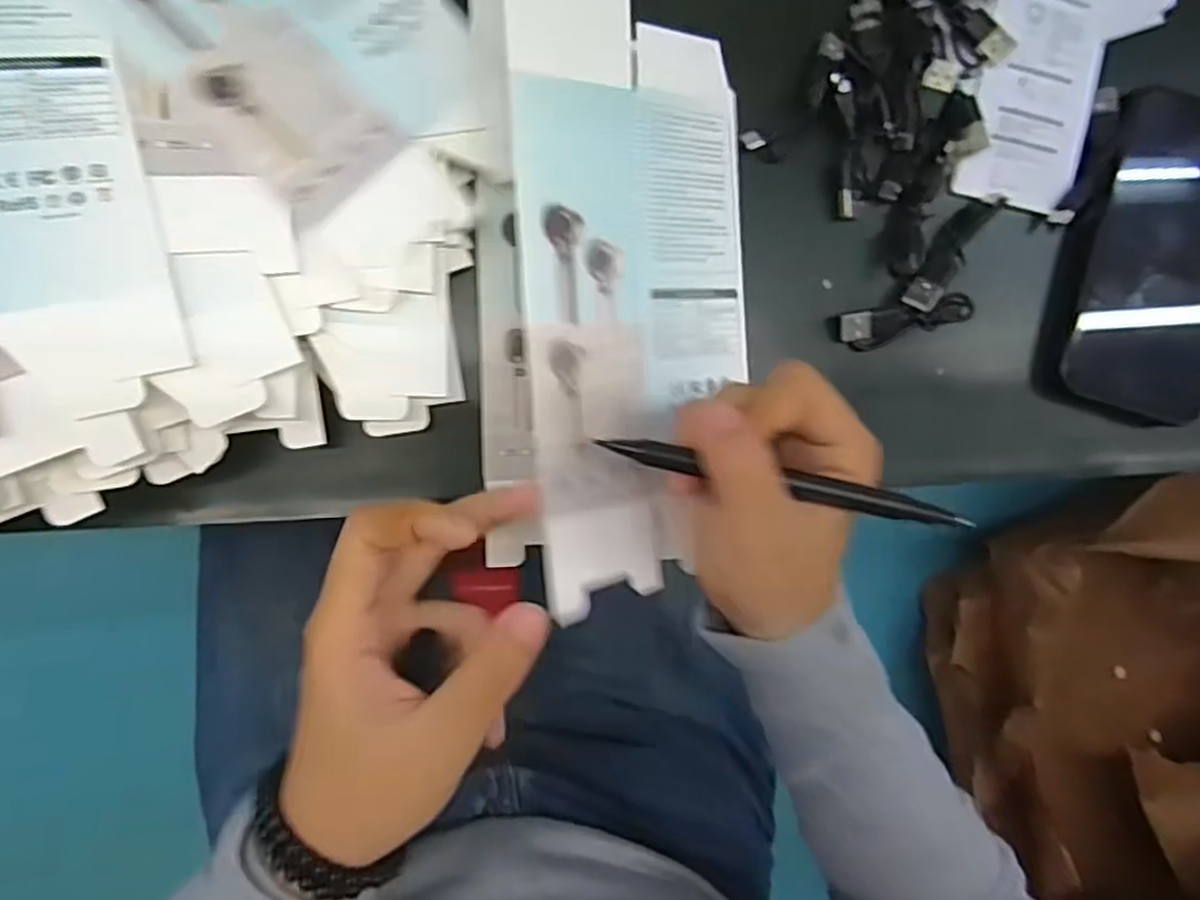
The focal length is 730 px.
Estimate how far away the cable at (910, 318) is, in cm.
32.9
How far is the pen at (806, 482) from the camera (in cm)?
24.6
